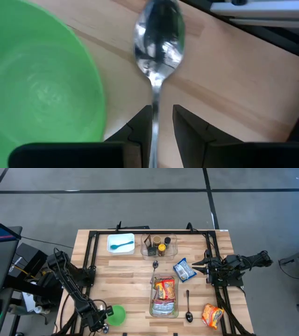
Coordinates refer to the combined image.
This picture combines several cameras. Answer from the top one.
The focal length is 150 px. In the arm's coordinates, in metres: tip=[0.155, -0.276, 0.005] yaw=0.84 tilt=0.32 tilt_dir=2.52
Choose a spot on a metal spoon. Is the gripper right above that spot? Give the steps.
Metal spoon: at (158, 40)
Spot straight below the gripper: (163, 107)
Error right in the image: about -0.005 m
Error up in the image: about 0.053 m
Image right, in the arm's axes = (cos(yaw), sin(yaw)) = (cos(0.84), sin(0.84)) = (0.667, 0.745)
Image up, in the arm's axes = (-sin(yaw), cos(yaw)) = (-0.745, 0.667)
Move = error right * image right + error up * image up = -0.005 * (0.667, 0.745) + 0.053 * (-0.745, 0.667) = (-0.043, 0.032) m
Goal = tip + move = (0.155, -0.276) + (-0.043, 0.032) = (0.112, -0.244) m
Distance to move = sqrt((-0.043)^2 + 0.032^2) = 0.054 m
Lined up (within 0.02 m)? 0.054 >= 0.02, so no
